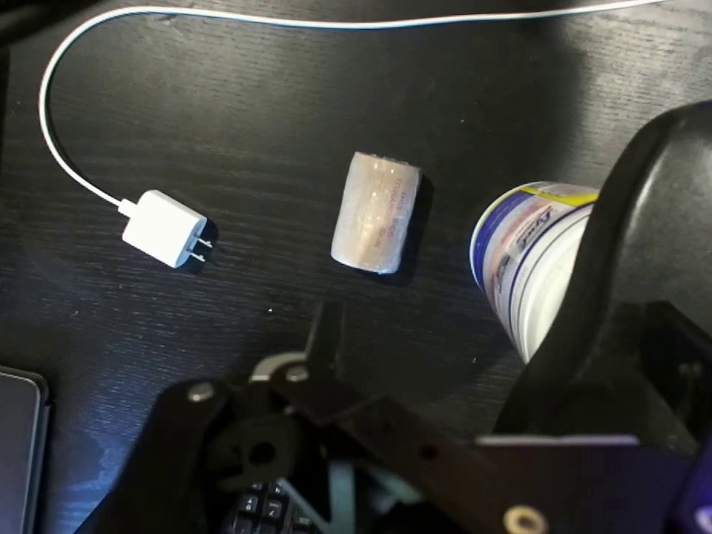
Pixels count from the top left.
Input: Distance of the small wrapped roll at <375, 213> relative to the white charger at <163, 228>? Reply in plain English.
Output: ~158 millimeters
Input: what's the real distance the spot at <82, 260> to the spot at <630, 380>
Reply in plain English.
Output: My estimate is 415 millimeters.
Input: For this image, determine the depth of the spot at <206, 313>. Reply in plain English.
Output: Around 447 millimeters.
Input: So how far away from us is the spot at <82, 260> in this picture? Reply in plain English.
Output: Approximately 446 millimeters.
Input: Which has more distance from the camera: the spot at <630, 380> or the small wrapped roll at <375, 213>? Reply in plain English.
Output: That's the small wrapped roll at <375, 213>.
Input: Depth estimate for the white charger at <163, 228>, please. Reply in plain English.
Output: 408 millimeters.
